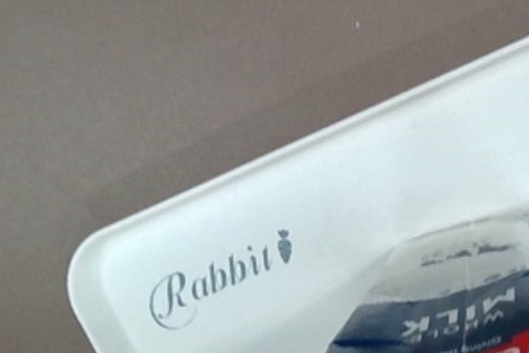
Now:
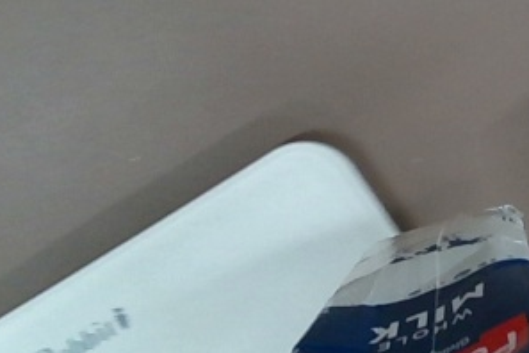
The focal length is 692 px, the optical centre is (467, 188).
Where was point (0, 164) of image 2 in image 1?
[191, 9]
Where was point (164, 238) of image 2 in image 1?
[371, 138]
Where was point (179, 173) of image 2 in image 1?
[409, 53]
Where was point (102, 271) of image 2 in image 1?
[279, 174]
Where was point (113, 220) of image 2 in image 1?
[309, 106]
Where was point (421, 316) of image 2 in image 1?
moved
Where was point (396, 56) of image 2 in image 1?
out of view
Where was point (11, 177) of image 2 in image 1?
[200, 27]
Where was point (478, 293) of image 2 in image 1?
moved
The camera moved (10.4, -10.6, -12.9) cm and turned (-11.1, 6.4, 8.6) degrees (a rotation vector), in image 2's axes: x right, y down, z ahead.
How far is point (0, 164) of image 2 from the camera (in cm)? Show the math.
Match in image 1: (191, 9)
Lens distortion: too large to triangulate
Estimated depth ≈ 41.4 cm
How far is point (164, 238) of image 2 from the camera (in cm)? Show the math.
Match in image 1: (371, 138)
Lens distortion: small
Without the rotation = (371, 138) rotated by (11.1, -6.4, -8.6) degrees = (269, 19)
Shift in y = 19 - 238 = -219 px
Pixels from centre = 19 - 188 = -169 px
Depth = (focal length · move down - pixels from centre · move ahead) / shift = (692 · (-10.6) - (-169) · (-12.9)) / (-219) = (-7335.2 - 2180.1) / (-219) = -9515.3 / (-219) = 43.4 cm
